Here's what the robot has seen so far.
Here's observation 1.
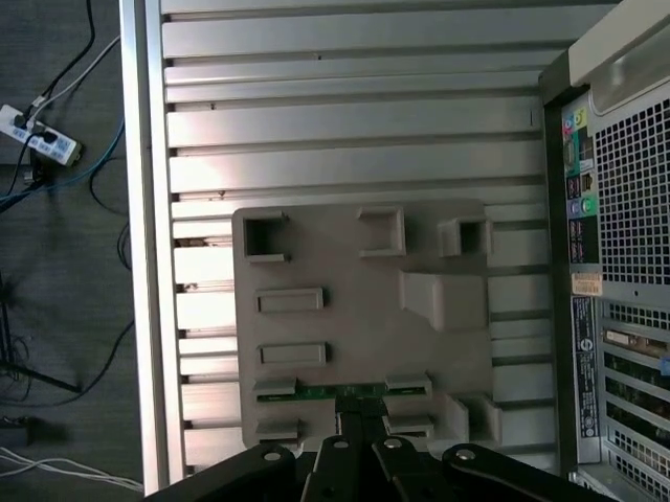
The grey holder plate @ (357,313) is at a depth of 0.354 m.
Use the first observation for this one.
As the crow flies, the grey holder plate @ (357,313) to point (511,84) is 0.244 m.
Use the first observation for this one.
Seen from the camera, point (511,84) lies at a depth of 0.364 m.
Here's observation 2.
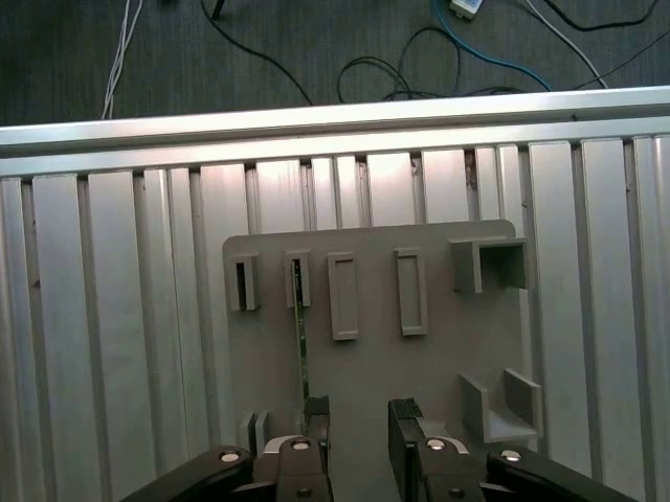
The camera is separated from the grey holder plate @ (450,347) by 0.292 m.
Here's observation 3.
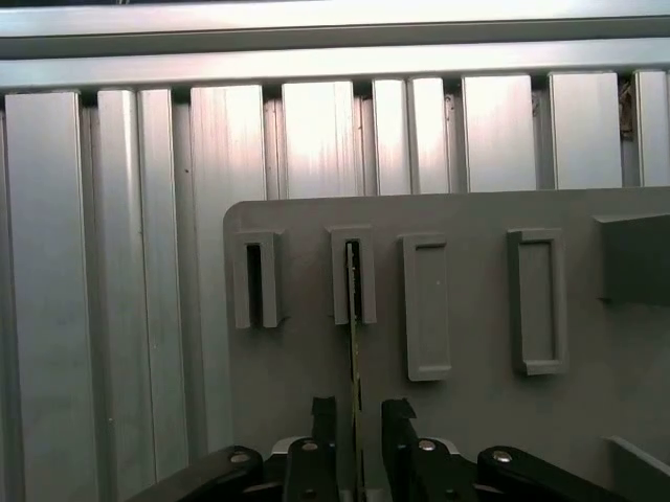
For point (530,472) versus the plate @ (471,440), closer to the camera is point (530,472).
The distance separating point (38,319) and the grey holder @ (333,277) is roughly 0.131 m.
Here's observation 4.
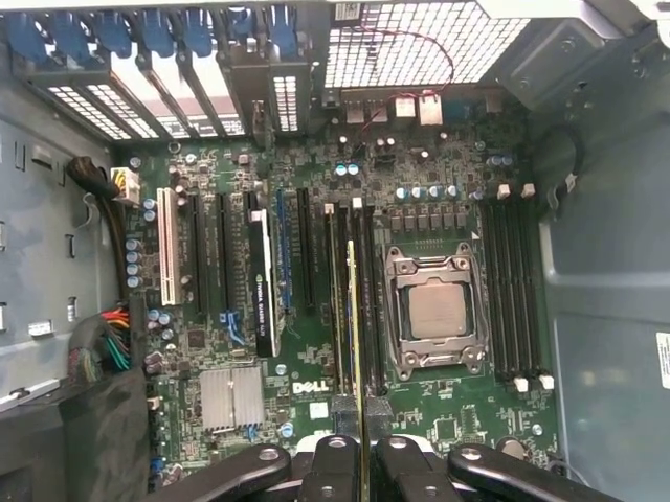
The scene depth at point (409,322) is 0.315 m.
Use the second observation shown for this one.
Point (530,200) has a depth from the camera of 0.305 m.
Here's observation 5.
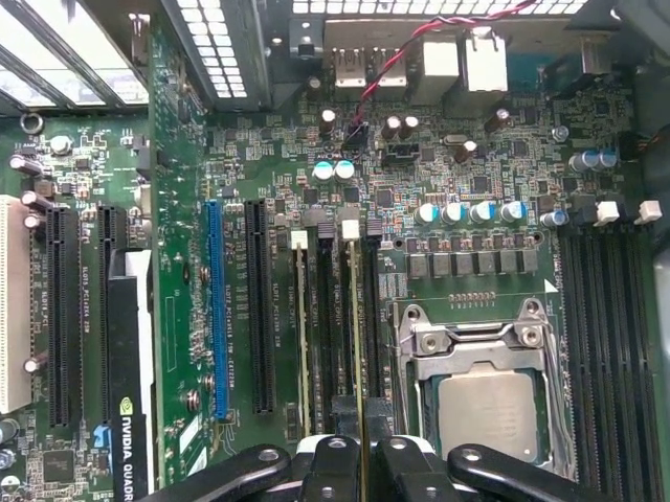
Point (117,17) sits 0.116 m from the camera.
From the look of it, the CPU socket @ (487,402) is 0.180 m from the camera.
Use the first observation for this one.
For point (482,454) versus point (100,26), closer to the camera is point (482,454).
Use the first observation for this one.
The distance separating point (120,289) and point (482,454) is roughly 1.254 m.
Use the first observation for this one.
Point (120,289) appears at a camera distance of 1.182 m.
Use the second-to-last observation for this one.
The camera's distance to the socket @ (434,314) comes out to 0.315 m.
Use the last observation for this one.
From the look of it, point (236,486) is 0.091 m from the camera.
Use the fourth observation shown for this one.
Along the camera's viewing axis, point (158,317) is 0.302 m out.
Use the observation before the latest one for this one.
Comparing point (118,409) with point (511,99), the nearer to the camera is point (118,409).
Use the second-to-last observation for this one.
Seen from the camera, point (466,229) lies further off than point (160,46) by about 0.126 m.
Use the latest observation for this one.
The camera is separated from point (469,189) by 0.192 m.
